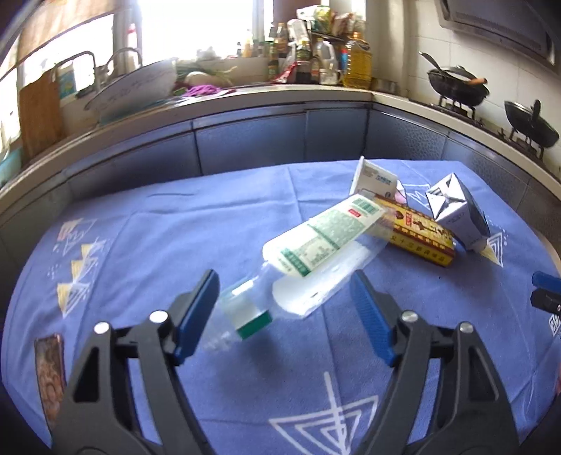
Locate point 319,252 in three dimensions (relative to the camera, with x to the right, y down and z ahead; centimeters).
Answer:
(2.6, 2.2, 15.5)

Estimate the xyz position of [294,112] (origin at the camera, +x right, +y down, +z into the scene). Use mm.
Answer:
(35, -356, 642)

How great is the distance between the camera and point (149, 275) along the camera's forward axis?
0.674 feet

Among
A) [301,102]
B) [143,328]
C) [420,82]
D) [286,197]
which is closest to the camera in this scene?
[143,328]

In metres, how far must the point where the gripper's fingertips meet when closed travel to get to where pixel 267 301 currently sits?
0.030

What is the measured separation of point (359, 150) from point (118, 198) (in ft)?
3.130

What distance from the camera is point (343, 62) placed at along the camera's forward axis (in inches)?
34.84

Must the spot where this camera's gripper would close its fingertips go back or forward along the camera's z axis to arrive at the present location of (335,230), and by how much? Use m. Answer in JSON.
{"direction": "forward", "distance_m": 0.040}

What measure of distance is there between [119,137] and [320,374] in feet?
1.905

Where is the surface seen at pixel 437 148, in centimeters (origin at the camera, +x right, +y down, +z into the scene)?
(59.3, -28.1, 64.2)

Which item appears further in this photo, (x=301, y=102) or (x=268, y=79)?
(x=268, y=79)

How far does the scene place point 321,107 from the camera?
0.692m

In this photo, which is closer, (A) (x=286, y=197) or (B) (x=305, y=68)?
(A) (x=286, y=197)

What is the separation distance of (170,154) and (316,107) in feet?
1.668

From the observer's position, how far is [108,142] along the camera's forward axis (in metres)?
0.362

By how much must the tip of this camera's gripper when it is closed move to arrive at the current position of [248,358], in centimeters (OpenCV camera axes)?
(-2.8, 7.6, 1.7)

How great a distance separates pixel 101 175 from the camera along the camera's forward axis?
387 millimetres

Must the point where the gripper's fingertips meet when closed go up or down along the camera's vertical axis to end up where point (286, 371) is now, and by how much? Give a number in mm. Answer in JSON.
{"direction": "down", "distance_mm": 83}

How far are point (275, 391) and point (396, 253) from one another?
0.643 feet

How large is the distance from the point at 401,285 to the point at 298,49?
1165 mm

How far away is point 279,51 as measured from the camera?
0.943 m

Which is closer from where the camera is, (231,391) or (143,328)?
(143,328)

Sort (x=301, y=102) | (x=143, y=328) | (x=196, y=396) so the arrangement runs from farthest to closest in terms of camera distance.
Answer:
(x=301, y=102)
(x=196, y=396)
(x=143, y=328)

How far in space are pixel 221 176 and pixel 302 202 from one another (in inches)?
6.69

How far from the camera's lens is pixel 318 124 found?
72.2 cm

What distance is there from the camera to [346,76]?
3.011 ft

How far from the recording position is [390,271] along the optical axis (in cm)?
21.1
